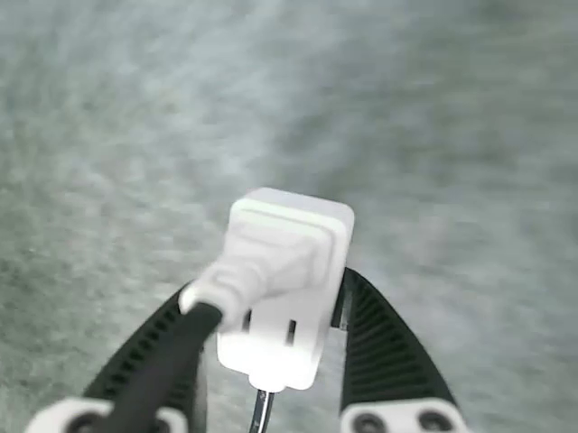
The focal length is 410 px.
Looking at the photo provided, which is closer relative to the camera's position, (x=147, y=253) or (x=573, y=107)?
(x=573, y=107)

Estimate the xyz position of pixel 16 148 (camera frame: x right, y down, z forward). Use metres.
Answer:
(-0.108, -0.026, 0.166)

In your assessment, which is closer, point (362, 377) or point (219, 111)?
point (362, 377)

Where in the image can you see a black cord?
(171, 361)

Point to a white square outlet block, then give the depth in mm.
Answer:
(294, 231), 106 mm

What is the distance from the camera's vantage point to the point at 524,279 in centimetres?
16.8

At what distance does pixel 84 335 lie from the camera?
193 mm

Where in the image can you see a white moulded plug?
(261, 262)

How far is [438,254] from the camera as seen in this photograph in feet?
0.548

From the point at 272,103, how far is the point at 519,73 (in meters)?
0.086

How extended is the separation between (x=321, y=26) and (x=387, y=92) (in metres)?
0.033

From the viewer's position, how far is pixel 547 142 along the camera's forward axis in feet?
0.490

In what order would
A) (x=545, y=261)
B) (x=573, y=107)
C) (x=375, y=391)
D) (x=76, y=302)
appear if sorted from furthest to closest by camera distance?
(x=76, y=302)
(x=545, y=261)
(x=573, y=107)
(x=375, y=391)

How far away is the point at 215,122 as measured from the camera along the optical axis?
15.4cm

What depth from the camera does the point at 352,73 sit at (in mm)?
145

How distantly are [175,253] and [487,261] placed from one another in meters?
0.129

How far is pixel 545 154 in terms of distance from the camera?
151 mm

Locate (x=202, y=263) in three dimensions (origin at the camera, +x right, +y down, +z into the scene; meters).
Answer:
(-0.035, 0.022, 0.176)

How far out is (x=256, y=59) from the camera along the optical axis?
14.5cm

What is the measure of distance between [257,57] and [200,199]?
0.059 metres
